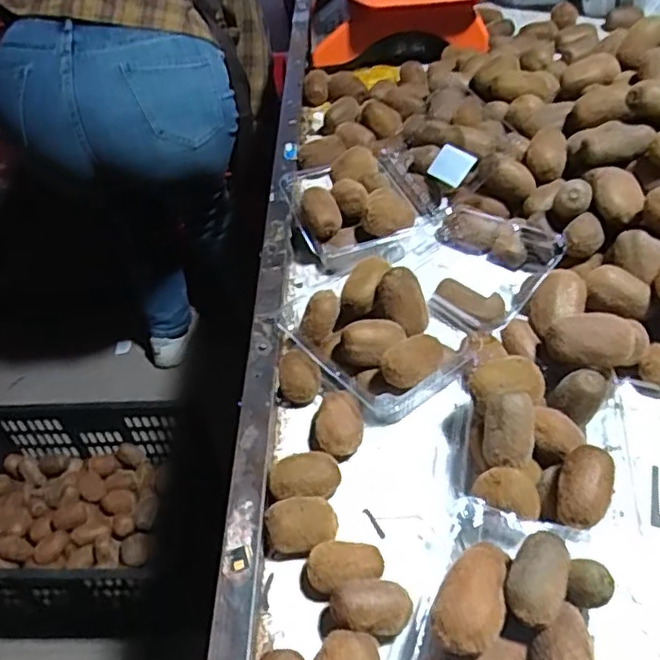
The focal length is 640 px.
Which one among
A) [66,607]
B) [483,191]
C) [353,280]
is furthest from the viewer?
[66,607]

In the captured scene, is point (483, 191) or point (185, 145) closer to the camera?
point (483, 191)

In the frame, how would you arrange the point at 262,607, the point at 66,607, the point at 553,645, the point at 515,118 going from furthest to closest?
the point at 66,607 → the point at 515,118 → the point at 262,607 → the point at 553,645

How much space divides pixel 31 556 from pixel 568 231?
107.6 cm

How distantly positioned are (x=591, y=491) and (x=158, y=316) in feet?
4.24

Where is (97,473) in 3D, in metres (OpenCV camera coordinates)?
(-0.463, 0.286, 1.284)

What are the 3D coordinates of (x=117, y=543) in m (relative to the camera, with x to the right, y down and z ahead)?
(-0.390, 0.392, 1.184)

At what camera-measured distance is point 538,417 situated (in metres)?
0.52

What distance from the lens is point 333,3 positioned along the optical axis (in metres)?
1.12

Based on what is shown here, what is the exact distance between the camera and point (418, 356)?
55.3cm

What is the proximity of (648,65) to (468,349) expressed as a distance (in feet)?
1.29

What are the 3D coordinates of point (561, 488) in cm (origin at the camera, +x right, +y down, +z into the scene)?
(17.1, 11.7, 47.8)

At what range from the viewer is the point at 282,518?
514 millimetres

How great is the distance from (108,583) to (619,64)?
3.451 ft

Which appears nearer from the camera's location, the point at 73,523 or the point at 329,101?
the point at 329,101

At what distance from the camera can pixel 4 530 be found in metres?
1.21

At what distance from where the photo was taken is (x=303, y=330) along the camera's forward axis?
629mm

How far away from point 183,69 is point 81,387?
0.99 metres

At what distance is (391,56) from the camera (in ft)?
3.42

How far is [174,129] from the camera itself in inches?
40.64

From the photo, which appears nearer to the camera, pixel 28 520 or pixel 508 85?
pixel 508 85

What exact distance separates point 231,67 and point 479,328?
743 millimetres

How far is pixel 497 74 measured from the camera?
0.82 metres
